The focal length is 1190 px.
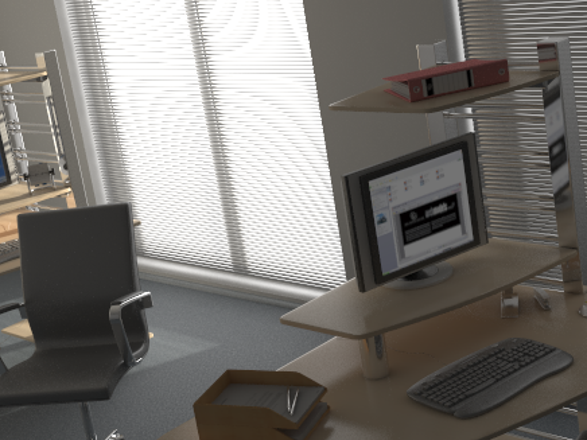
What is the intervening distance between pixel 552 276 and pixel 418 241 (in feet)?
5.20

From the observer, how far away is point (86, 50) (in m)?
6.94

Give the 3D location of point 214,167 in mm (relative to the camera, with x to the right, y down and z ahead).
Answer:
(-432, -287, 6510)

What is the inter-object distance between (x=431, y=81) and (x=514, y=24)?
1.40 meters

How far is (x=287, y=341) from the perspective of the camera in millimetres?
5865

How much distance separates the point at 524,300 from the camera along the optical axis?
3.97m

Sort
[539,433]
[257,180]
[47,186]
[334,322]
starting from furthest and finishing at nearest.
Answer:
[257,180] > [47,186] > [539,433] > [334,322]

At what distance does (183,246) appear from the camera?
6.91 m

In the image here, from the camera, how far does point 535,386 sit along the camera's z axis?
3.36 metres

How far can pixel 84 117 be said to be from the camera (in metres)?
7.14

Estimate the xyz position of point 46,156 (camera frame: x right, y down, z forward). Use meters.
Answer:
(-1.57, -0.40, 7.49)

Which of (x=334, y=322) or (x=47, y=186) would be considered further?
(x=47, y=186)

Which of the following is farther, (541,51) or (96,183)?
(96,183)

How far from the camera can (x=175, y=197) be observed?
6828 millimetres

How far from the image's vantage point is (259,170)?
623 centimetres

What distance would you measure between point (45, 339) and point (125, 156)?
235 centimetres

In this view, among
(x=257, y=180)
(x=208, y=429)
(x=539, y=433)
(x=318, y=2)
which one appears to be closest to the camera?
(x=208, y=429)

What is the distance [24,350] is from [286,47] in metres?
2.12

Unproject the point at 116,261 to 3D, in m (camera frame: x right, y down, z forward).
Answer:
(-0.70, 0.17, 4.72)

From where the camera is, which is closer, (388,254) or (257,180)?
(388,254)

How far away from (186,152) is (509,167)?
2119 mm

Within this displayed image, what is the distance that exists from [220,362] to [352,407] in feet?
7.84

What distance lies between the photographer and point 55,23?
22.9 feet
